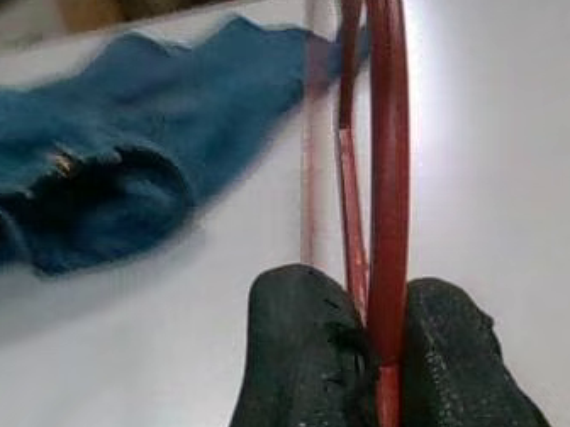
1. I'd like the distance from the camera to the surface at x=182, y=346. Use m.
0.279 m
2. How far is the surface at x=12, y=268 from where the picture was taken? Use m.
0.362 m
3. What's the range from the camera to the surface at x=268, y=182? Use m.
0.382 m
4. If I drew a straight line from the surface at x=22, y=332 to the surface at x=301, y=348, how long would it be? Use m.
0.275 m
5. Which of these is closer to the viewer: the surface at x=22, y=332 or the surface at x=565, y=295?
the surface at x=565, y=295
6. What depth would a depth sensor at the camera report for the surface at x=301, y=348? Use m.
0.068 m
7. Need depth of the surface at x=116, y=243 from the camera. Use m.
0.347 m
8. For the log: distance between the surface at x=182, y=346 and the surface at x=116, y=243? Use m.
0.089 m
